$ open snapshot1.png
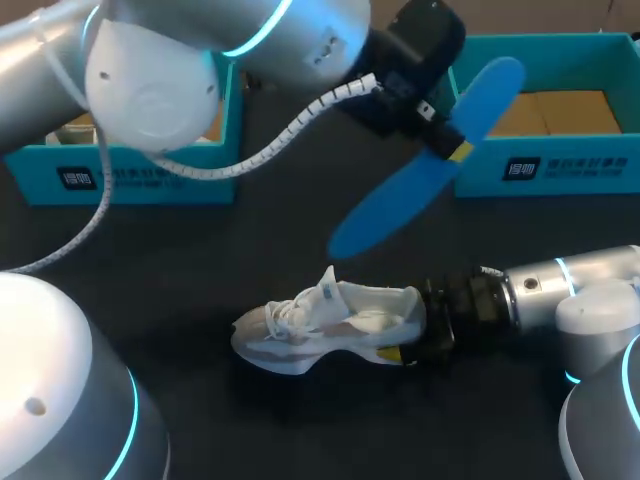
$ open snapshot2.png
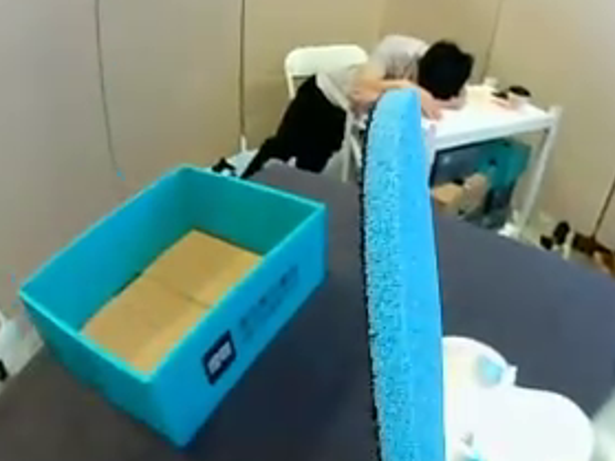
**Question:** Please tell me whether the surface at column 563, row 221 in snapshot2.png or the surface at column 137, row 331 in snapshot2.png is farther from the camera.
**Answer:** the surface at column 563, row 221 in snapshot2.png

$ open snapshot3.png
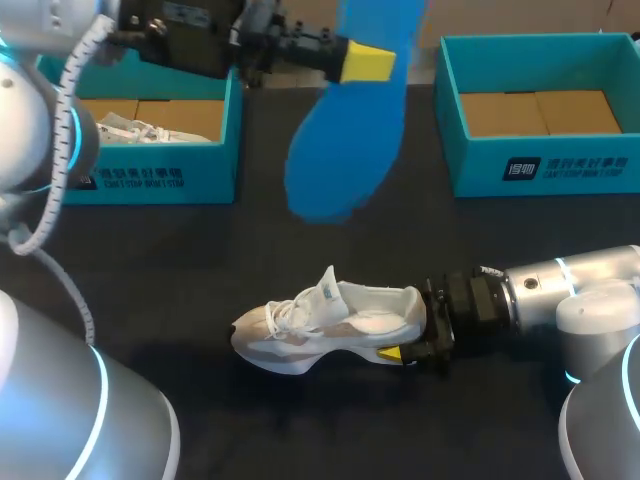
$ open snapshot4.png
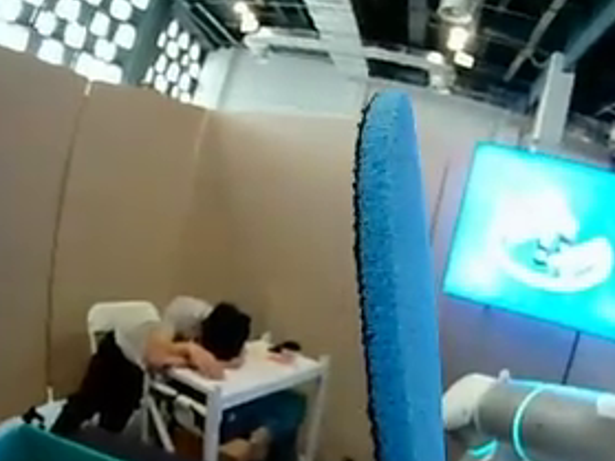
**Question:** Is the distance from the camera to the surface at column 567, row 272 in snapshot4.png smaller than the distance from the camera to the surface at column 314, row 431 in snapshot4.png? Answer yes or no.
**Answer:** yes

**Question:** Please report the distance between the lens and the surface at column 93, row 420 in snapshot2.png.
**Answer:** 21.9 inches

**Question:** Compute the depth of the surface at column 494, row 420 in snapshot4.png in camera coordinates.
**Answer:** 19.8 inches

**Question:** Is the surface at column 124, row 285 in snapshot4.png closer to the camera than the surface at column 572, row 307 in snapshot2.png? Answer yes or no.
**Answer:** no

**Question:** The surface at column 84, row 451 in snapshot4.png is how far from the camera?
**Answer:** 29.0 inches

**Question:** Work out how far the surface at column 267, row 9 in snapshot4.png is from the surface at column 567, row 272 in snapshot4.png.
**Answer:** 262.0 inches

